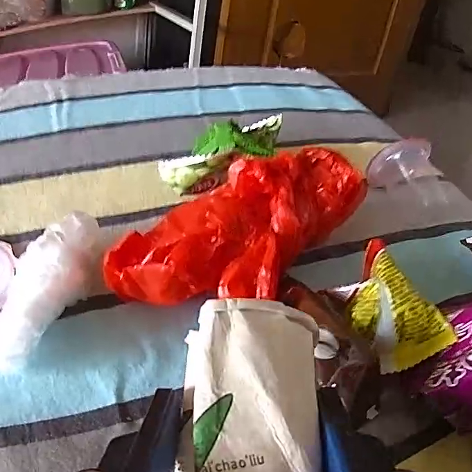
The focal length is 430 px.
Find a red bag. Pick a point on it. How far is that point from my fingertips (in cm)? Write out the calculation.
Where the fingertips would meet: pixel (243, 401), depth ≈ 13.1 cm
Red bag: pixel (232, 240), depth ≈ 15.9 cm
Forward = object depth - fingertip depth = 15.9 - 13.1 = 2.8 cm
Right of the fingertips ≈ -0.4 cm
Down from the fingertips ≈ -5.3 cm
Straight-line distance = √(forward² + right² + down²) = √(2.8² + (-0.4)² + (-5.3)²) = 6.0 cm
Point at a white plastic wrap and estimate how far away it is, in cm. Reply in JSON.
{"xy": [55, 274], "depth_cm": 15.0}
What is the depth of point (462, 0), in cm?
229.6
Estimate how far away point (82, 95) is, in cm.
29.5
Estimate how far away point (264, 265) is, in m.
0.160
